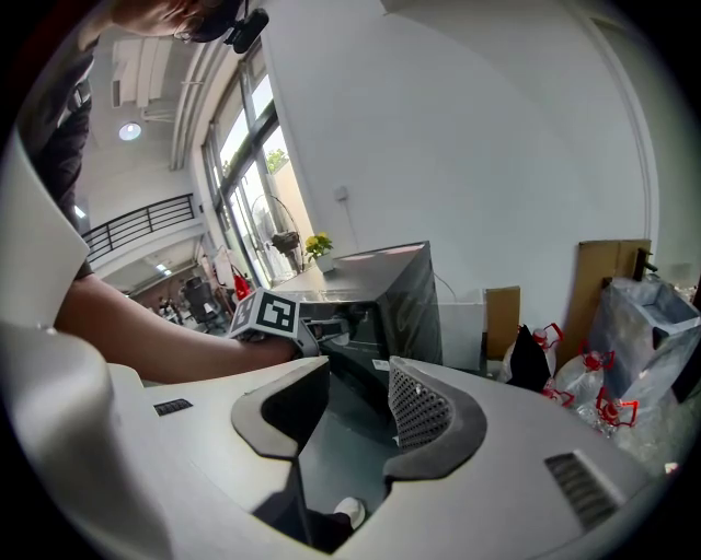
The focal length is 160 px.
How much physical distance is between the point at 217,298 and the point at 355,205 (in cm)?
336.0

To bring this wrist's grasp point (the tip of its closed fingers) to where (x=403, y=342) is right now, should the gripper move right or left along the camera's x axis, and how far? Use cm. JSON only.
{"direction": "right", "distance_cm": 11.5}

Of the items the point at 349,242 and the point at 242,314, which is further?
the point at 349,242

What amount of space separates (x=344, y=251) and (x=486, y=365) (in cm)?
129.2

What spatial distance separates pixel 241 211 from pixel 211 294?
5.617 ft

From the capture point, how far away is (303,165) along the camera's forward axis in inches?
44.48

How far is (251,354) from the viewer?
18.0cm

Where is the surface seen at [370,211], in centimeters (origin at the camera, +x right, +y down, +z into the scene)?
(8.3, -44.1, 102.6)

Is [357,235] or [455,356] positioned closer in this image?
[455,356]

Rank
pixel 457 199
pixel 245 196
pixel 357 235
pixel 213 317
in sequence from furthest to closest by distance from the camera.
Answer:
pixel 213 317, pixel 245 196, pixel 357 235, pixel 457 199

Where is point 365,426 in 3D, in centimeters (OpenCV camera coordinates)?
(2.9, 57.5, 52.4)

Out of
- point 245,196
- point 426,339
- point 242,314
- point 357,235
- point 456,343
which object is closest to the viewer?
point 242,314

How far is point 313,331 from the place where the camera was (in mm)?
260

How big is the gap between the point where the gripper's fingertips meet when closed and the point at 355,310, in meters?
0.21

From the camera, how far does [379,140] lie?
0.80 m

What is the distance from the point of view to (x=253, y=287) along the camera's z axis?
313.1 cm

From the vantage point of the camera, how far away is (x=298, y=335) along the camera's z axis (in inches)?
8.64

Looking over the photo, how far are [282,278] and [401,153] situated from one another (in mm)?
1635

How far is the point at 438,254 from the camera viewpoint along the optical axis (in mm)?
912

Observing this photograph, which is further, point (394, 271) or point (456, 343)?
point (456, 343)

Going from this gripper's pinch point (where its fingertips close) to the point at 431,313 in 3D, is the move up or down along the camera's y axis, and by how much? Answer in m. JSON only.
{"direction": "down", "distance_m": 0.074}

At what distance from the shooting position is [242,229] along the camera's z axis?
8.769 ft

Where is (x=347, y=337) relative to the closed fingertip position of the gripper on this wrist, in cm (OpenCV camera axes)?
(-1.4, 6.9, 23.0)

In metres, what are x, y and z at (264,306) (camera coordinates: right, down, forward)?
(-0.127, 0.037, 0.206)

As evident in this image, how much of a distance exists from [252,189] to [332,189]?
1919mm

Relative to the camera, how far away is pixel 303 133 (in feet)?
3.30

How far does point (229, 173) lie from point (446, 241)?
11.067 ft
